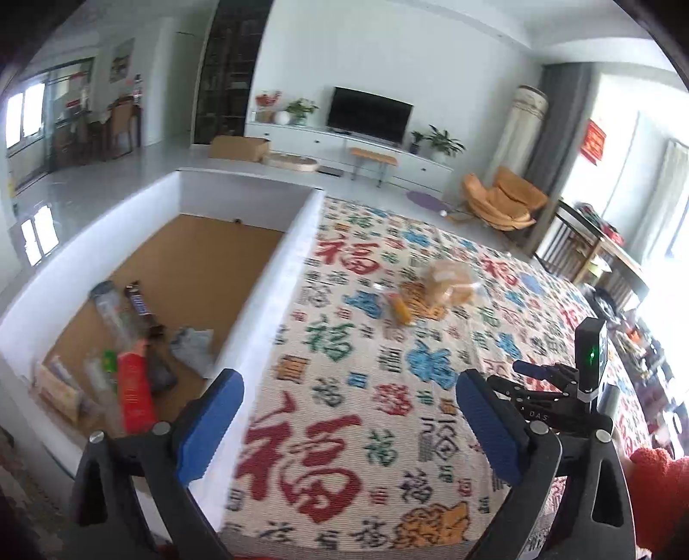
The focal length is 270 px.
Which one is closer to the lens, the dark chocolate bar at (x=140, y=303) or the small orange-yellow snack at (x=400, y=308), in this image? The dark chocolate bar.
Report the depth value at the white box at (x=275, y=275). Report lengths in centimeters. About 23.5 cm.
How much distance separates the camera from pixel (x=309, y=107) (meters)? About 2.358 m.
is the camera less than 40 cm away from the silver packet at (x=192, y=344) Yes.
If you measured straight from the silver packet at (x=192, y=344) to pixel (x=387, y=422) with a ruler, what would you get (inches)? About 9.0 in.
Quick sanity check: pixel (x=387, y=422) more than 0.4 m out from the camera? No.
